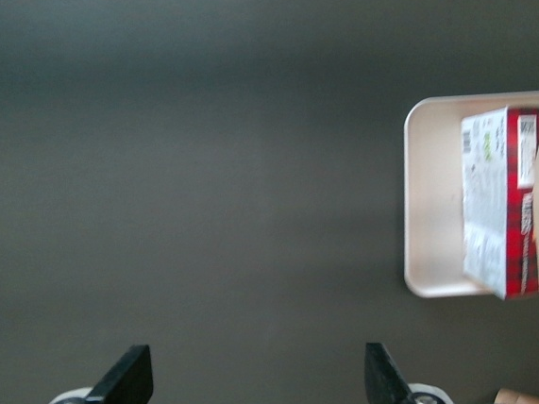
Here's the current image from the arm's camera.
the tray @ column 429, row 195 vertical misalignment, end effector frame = Up 1.6 inches
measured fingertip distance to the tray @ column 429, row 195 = 16.4 inches
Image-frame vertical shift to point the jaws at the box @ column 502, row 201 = Up
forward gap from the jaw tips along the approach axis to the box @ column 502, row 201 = 10.3 inches
